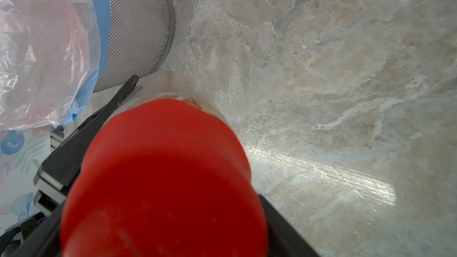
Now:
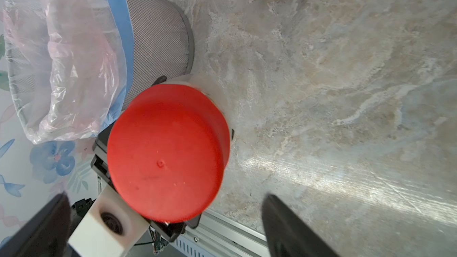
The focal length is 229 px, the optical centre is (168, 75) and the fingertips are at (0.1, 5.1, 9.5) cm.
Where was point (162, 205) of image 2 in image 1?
out of view
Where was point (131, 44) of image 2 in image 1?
[107, 20]
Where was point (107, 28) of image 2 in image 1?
out of view
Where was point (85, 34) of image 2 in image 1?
[47, 2]
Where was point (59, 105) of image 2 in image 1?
[8, 96]
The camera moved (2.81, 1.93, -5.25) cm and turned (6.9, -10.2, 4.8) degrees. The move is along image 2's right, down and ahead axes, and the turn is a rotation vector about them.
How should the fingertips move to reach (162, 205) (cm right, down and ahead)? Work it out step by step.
Match in image 1: out of view, so can't triangulate
Depth by eye ≈ 11.4 cm
Right of the camera ≈ -0.3 cm
Down from the camera ≈ 6.0 cm
Offset = (right, down, depth) − fingertips = (-0.3, 6.0, 11.4) − (0.1, 5.1, 9.5) = (-0.4, 0.9, 1.9) cm
Would closing now pinch that exact spot? maybe
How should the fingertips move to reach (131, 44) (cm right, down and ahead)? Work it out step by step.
Match in image 1: (107, 20)
Lens distortion: small
With the camera's turn undone = (107, 20) rotated by (-6.9, 10.2, -4.8) degrees = (147, 53)
Shift in x = 147 − 131 = 16 px
Pixels from centre = 147 − 168 = -21 px
Depth = (focal length × move right − pixels from centre × move ahead) / shift = (229 × 2.81 − (-21) × (-5.25)) / 16 = (643.49 − 110.25) / 16 = 533.24 / 16 = 33.3 cm
Right of the camera ≈ -5.5 cm
Down from the camera ≈ -4.2 cm
Offset = (right, down, depth) − fingertips = (-5.5, -4.2, 33.3) − (0.1, 5.1, 9.5) = (-5.6, -9.3, 23.8) cm
Would closing now pinch that exact spot? no
